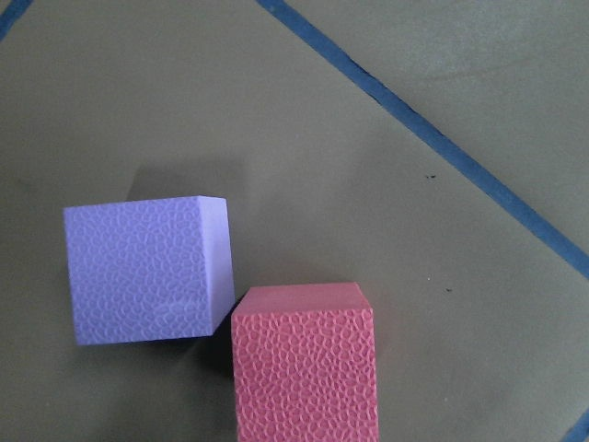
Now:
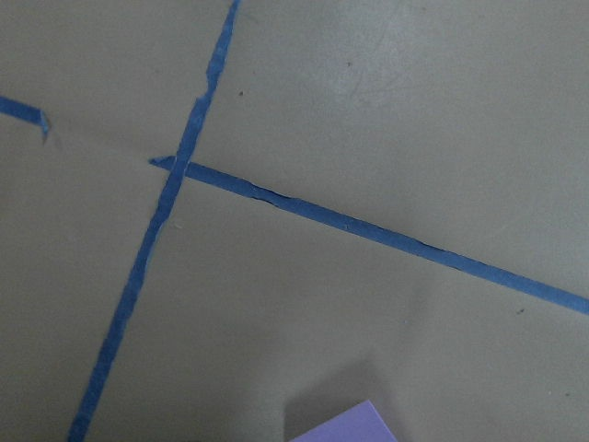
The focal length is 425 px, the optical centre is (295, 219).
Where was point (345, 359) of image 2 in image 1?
[217, 148]
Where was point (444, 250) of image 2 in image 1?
[370, 75]
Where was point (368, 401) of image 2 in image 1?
[224, 199]
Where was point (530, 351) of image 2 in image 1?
[423, 224]
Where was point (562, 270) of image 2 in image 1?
[500, 151]
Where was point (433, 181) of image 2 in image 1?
out of view
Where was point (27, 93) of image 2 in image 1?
out of view
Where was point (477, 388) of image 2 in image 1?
[346, 237]
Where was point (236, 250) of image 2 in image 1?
out of view
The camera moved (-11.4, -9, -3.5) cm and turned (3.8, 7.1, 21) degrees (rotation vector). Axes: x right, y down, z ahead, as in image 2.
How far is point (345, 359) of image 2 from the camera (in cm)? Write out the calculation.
Same point in image 1: (217, 148)
Lens distortion: small
Without the rotation = (217, 148) rotated by (-3.8, -7.1, -21) degrees = (147, 217)
Parallax in x = 147 - 345 = -198 px
Pixels from centre = 147 - 295 = -148 px
Depth = (focal length · move right - pixels from centre · move ahead) / parallax = (425 · (-11.4) - (-148) · (-3.5)) / (-198) = (-4845 - 518) / (-198) = -5363 / (-198) = 27.1 cm
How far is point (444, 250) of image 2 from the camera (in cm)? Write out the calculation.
Same point in image 1: (370, 75)
Lens distortion: small
Without the rotation = (370, 75) rotated by (-3.8, -7.1, -21) degrees = (267, 99)
Parallax in x = 267 - 444 = -177 px
Pixels from centre = 267 - 295 = -28 px
Depth = (focal length · move right - pixels from centre · move ahead) / parallax = (425 · (-11.4) - (-28) · (-3.5)) / (-177) = (-4845 - 98) / (-177) = -4943 / (-177) = 27.9 cm
